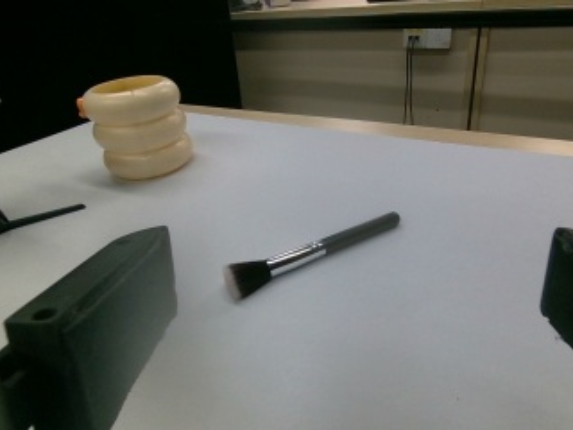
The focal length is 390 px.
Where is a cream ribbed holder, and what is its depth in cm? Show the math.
Position in the image: (129, 104)
Endpoints: (95, 138), (183, 116)
Span in the image = √((183 - 95)² + (138 - 116)²) = 91 px
Physical span ≈ 9.7 cm
Depth = focal length × physical span / span in the image = 390 × 9.7 / 91 = 41.6 cm
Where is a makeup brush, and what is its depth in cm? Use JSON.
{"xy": [249, 275], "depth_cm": 26.6}
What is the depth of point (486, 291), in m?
0.252
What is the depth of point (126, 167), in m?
0.431
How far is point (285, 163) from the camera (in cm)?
45.0
